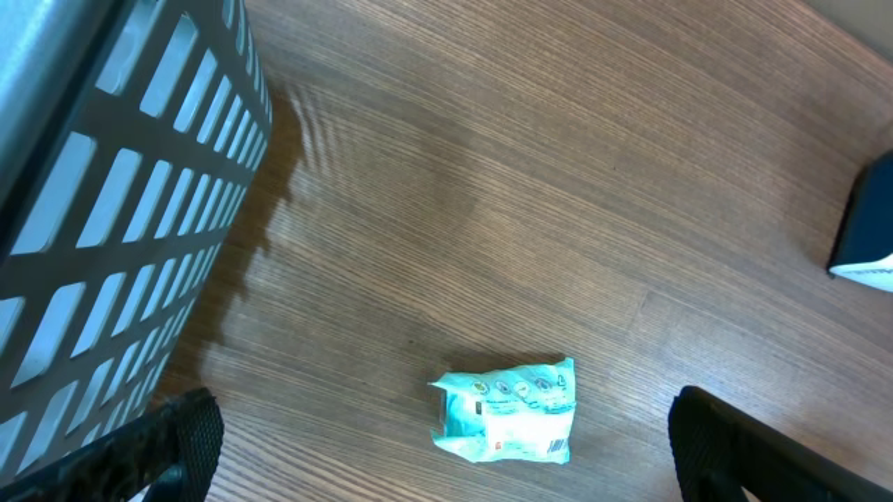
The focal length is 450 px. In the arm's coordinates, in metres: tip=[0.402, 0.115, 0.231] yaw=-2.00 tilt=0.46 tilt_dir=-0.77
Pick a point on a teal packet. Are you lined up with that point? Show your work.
Teal packet: pixel (507, 409)
Where the gripper would land: (393, 289)
Offset right in the image ≈ 0.078 m
Offset up in the image ≈ -0.081 m
Image right, in the arm's axes = (cos(yaw), sin(yaw)) = (cos(-2.00), sin(-2.00)) = (-0.416, -0.909)
Image up, in the arm's axes = (-sin(yaw), cos(yaw)) = (0.909, -0.416)
Move = offset right * image right + offset up * image up = 0.078 * (-0.416, -0.909) + (-0.081) * (0.909, -0.416) = (-0.106, -0.037) m
New position = tip + move = (0.402, 0.115) + (-0.106, -0.037) = (0.296, 0.078) m
Distance to move = sqrt((-0.106)^2 + (-0.037)^2) = 0.112 m
Lined up (within 0.02 m)? 0.112 >= 0.02, so no
